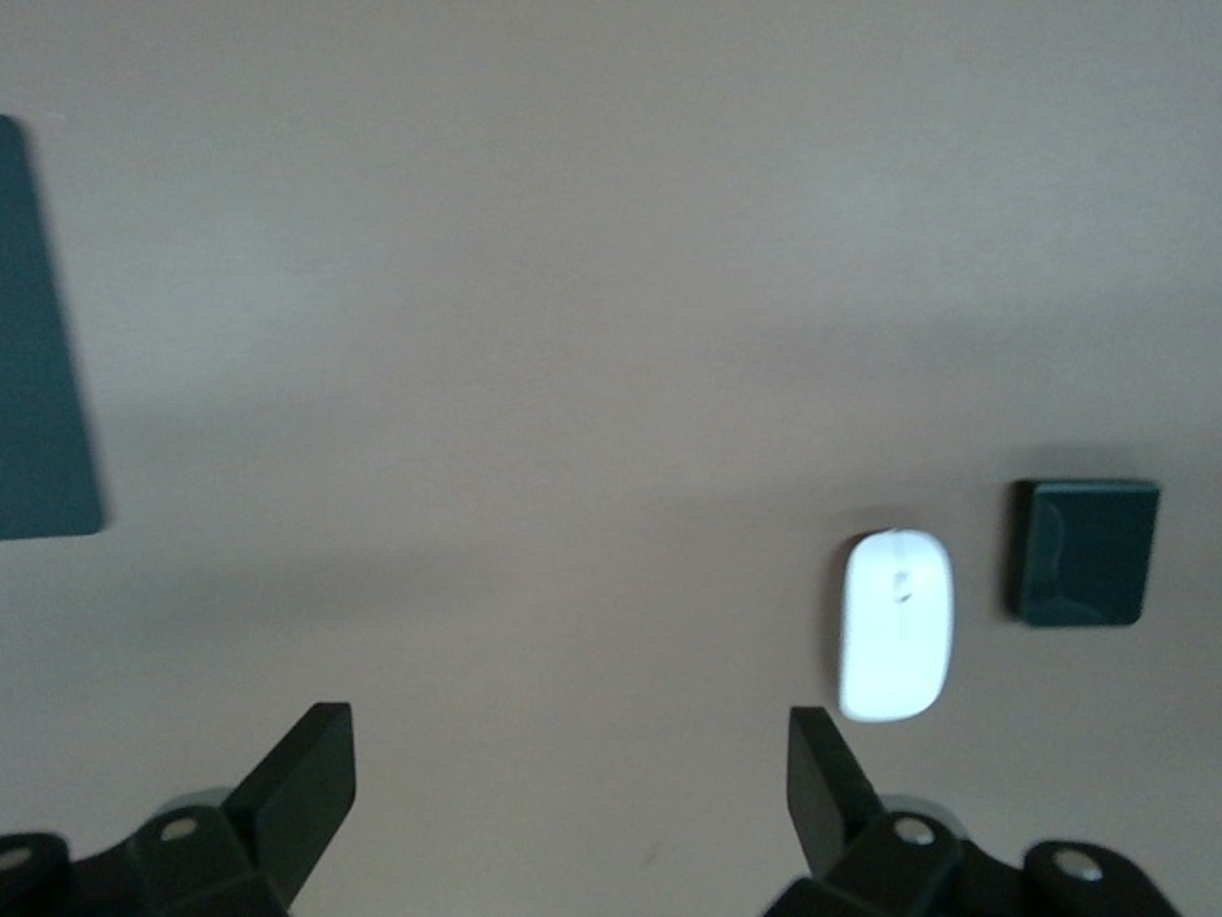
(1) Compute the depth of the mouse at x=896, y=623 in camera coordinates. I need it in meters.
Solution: 0.403 m.
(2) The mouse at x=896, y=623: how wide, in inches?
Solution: 2.4 in.
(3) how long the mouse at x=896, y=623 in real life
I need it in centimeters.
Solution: 11.0 cm.
